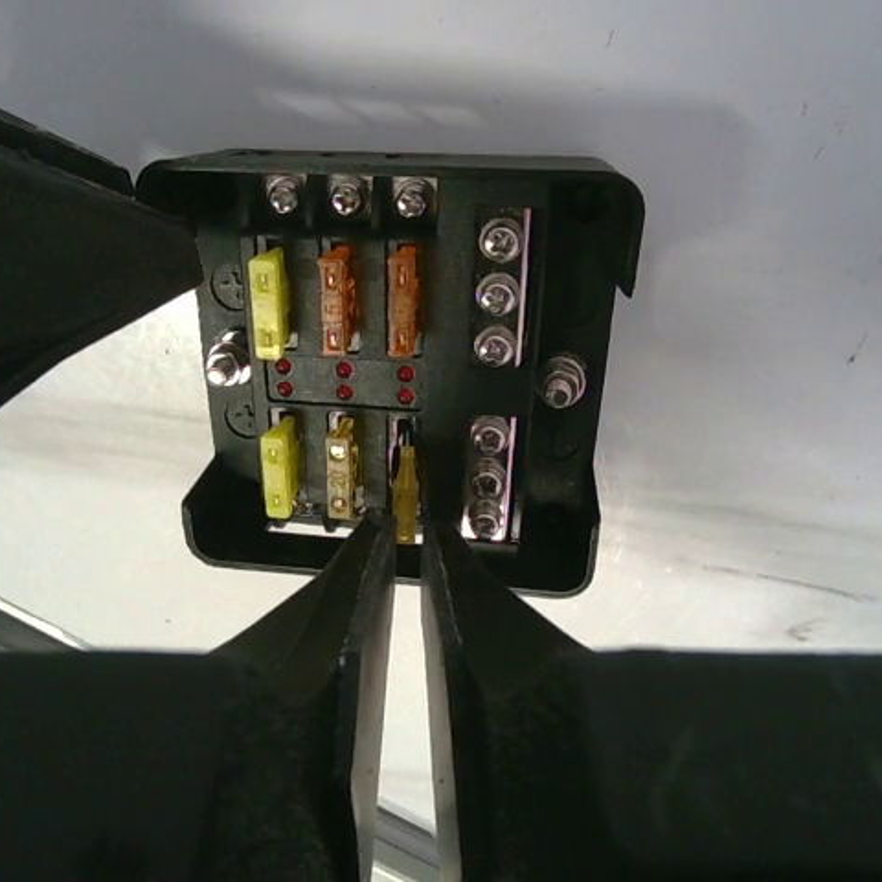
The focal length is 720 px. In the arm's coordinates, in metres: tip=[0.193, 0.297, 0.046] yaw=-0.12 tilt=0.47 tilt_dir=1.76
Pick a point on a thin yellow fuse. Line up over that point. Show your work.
Thin yellow fuse: at (407, 493)
Where the gripper would land: (393, 532)
Gap right in the image ≈ 0.003 m
Gap up in the image ≈ 0.009 m
Image right, in the arm's axes = (cos(yaw), sin(yaw)) = (cos(-0.12), sin(-0.12)) = (0.993, -0.120)
Image up, in the arm's axes = (-sin(yaw), cos(yaw)) = (0.120, 0.993)
Move = gap right × image right + gap up × image up = 0.003 × (0.993, -0.120) + 0.009 × (0.120, 0.993) = (0.004, 0.009) m
Goal = tip + move = (0.193, 0.297) + (0.004, 0.009) = (0.197, 0.306) m
Distance to move = √(0.004² + 0.009²) = 0.010 m
Lined up before the move (within 0.02 m)? 0.010 < 0.02, so yes
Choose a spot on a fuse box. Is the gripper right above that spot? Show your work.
Fuse box: at (381, 169)
Where the gripper would land: (393, 532)
Gap right in the image ≈ -0.001 m
Gap up in the image ≈ 0.070 m
Image right, in the arm's axes = (cos(yaw), sin(yaw)) = (cos(-0.12), sin(-0.12)) = (0.993, -0.120)
Image up, in the arm's axes = (-sin(yaw), cos(yaw)) = (0.120, 0.993)
Move = gap right × image right + gap up × image up = -0.001 × (0.993, -0.120) + 0.070 × (0.120, 0.993) = (0.007, 0.070) m
Goal = tip + move = (0.193, 0.297) + (0.007, 0.070) = (0.200, 0.367) m
Distance to move = √(0.007² + 0.070²) = 0.070 m
Lined up (within 0.02 m)? 0.070 ≥ 0.02, so no
